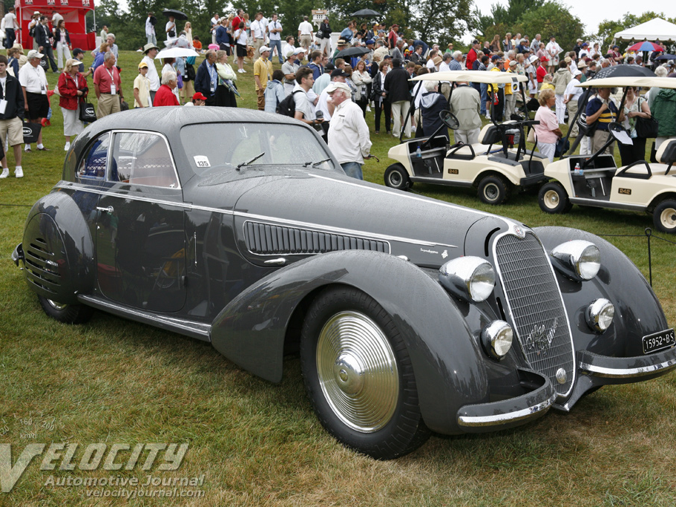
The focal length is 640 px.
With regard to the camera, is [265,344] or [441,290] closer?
[441,290]

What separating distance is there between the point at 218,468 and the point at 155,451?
1.30ft

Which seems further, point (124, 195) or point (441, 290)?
point (124, 195)

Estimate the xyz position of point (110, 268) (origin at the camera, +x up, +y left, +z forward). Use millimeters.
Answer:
(-113, 1720, 4901)

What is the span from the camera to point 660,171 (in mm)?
9307

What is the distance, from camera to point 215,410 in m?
3.90

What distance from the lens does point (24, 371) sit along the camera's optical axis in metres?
4.43

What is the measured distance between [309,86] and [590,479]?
854 cm

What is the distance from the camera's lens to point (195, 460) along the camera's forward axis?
336 centimetres

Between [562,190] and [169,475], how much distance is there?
27.5 ft

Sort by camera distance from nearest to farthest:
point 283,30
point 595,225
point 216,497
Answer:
point 216,497, point 595,225, point 283,30

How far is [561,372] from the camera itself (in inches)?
134

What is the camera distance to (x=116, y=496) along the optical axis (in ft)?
10.2

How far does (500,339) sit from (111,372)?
2.75 metres

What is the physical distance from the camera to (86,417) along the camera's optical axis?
12.4ft

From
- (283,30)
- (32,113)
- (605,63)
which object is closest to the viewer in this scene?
(32,113)

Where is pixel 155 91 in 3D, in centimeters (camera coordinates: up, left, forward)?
(343, 387, 1369)

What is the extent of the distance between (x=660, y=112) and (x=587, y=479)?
10034mm

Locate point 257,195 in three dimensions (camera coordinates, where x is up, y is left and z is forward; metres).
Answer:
(0.38, 0.52, 4.20)

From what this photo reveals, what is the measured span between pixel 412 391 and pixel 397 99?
14.0m

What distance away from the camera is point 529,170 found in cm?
1096

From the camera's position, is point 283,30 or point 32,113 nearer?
point 32,113

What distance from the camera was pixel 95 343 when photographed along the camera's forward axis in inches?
196
